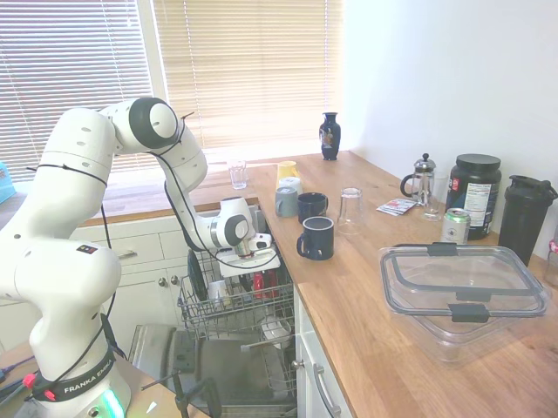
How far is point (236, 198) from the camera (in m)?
1.031
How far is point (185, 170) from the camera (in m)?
0.807
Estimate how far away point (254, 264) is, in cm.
109.8
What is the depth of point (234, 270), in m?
1.109
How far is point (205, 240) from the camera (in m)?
0.963
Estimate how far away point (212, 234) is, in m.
0.956
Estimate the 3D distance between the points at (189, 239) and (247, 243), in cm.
17.8
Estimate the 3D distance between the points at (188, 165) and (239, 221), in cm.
23.3
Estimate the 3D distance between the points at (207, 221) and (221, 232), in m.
0.062
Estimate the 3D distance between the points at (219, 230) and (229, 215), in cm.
5.3
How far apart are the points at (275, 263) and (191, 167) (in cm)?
44.2
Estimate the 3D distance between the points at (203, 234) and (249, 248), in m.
0.164
